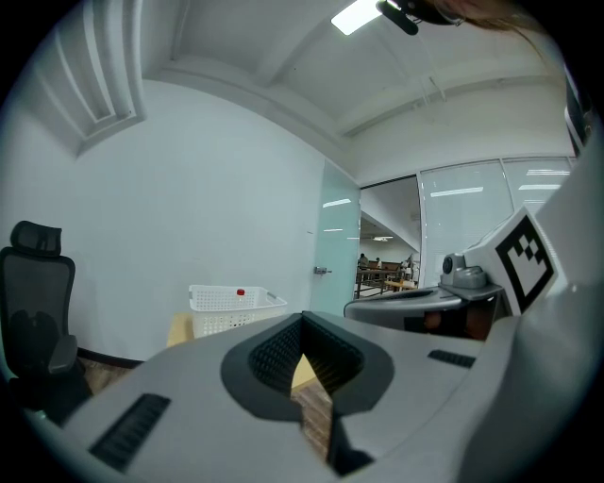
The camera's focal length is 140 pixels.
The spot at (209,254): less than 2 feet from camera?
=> no
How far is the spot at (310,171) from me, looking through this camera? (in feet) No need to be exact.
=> 5
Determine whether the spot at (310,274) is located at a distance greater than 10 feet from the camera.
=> no
